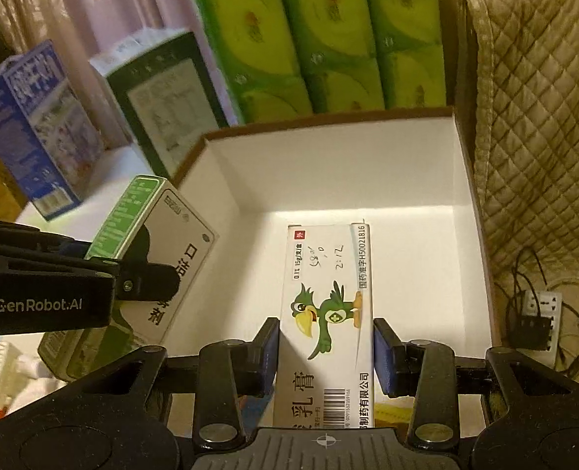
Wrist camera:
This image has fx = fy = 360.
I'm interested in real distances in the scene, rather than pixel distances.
Measured point to point, point <70, 345> and point <532, 48> are 21.9 inches apart.
The photo places point <532, 48> at a depth of 14.2 inches.
The depth of point <70, 345> is 5.8 inches.
From the camera's viewpoint, the farther of point <53, 20> and point <232, 188> is point <53, 20>.
The camera is separated from point <58, 177> by 21.4 inches.
Going straight from point <299, 399> to point <53, 20> covers 76.5 inches.
Compared with point <299, 399>, point <320, 50> is farther from the lens by 9.1 inches.
The distance from point <232, 188> to point <320, 50> is 7.0 inches.
